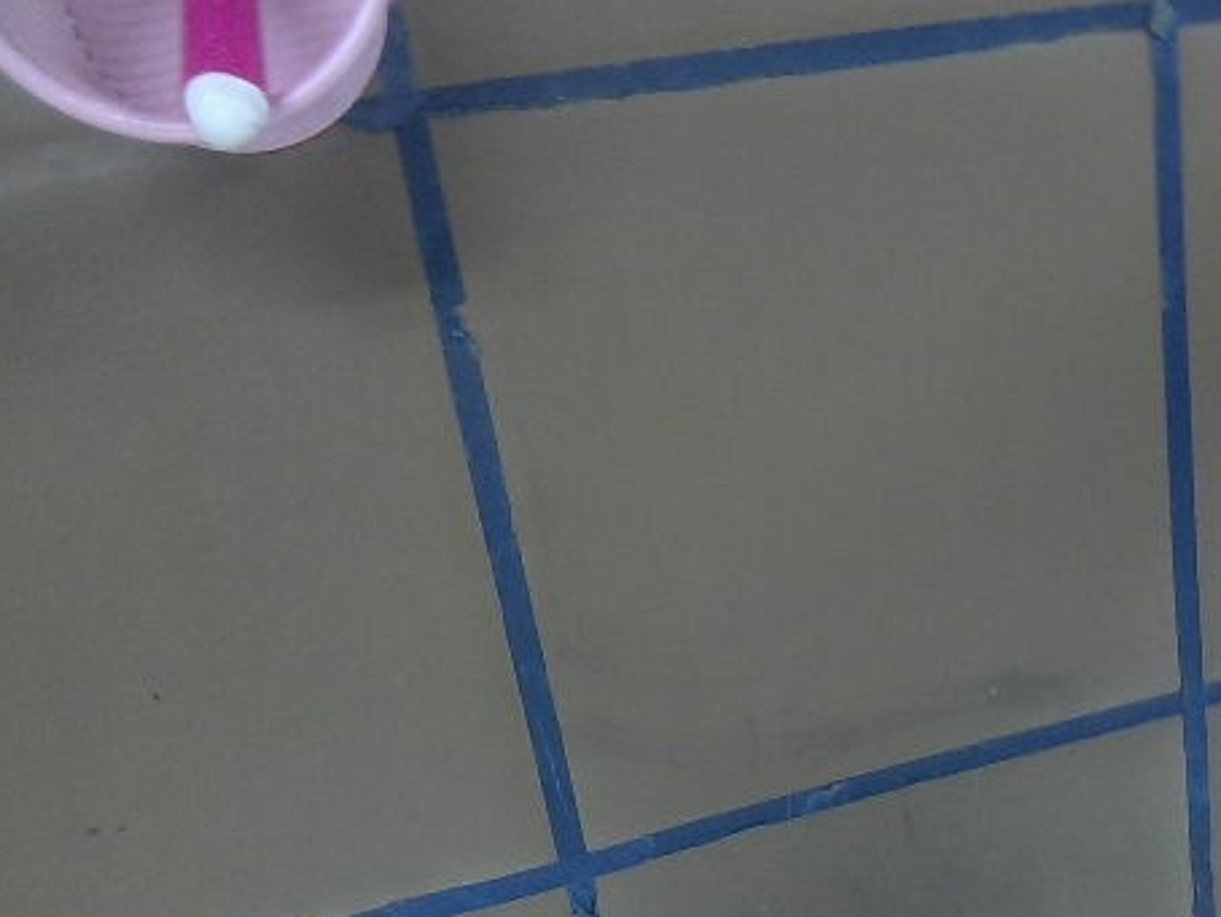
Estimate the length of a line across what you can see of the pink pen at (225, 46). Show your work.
True size ≈ 1.5 cm
Edge pixels: (184, 50), (262, 44)
Size in pixels = sqrt((262 - 184)^2 + (50 - 44)^2) = 78 px
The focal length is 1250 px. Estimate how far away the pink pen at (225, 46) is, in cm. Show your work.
Distance = focal length * true size / size in pixels = 1250 * 1.5 / 78 = 24.0 cm
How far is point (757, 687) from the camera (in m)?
0.429
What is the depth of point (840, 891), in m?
0.460
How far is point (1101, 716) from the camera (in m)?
0.470
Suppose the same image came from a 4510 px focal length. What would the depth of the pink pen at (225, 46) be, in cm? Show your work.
Distance = focal length * true size / size in pixels = 4510 * 1.5 / 78 = 86.7 cm
